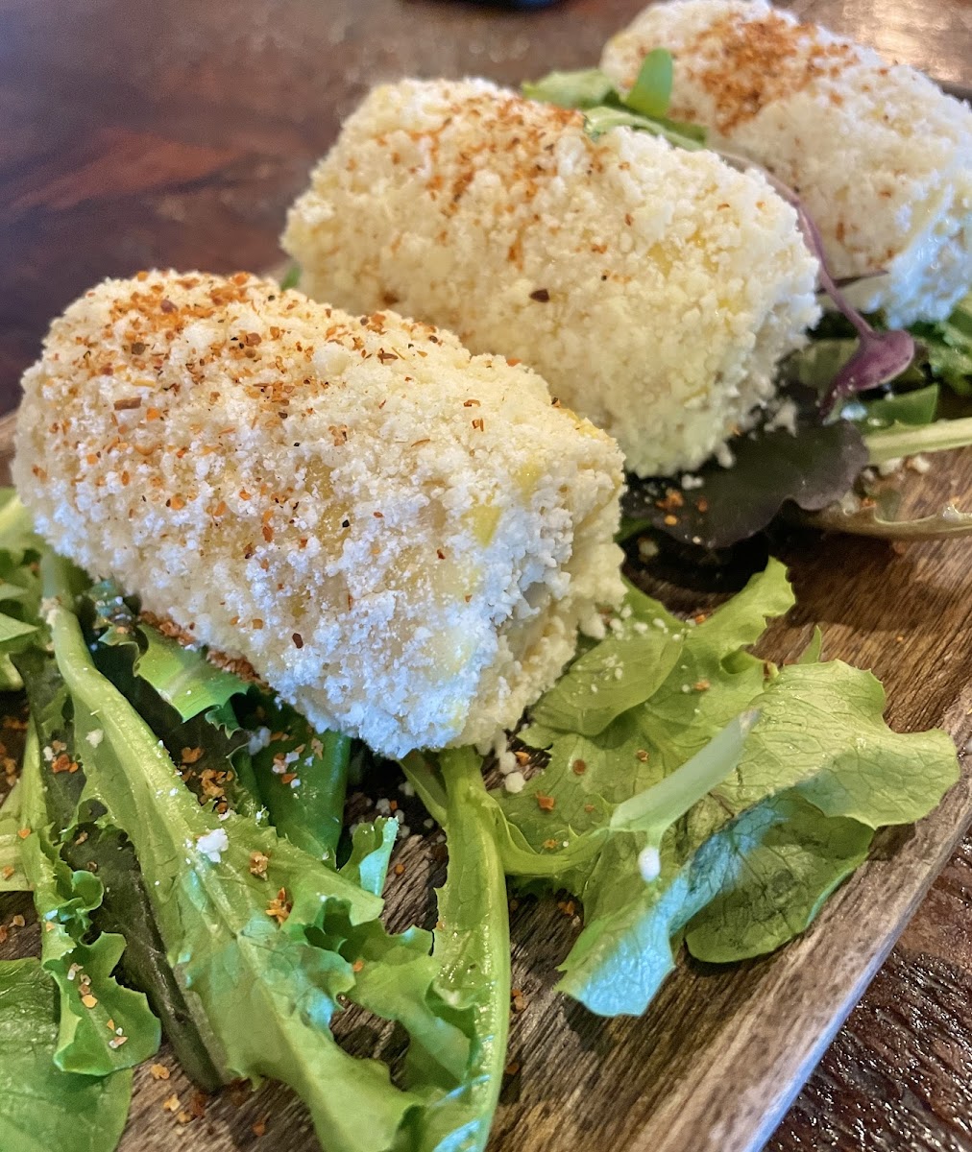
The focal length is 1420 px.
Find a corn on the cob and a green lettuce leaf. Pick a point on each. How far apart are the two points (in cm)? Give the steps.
Corn on the cob: at (324, 497), depth ≈ 17.0 cm
Green lettuce leaf: at (718, 804), depth ≈ 16.3 cm
Offset across the image ≈ 5.8 cm
Depth offset = 17.0 - 16.3 = 0.7 cm
Straight-line distance = √(offset across the image² + depth offset²) = √(5.8² + 0.7²) = 5.8 cm
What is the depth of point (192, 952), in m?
0.160
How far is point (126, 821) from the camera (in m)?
0.172
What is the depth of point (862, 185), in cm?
21.0
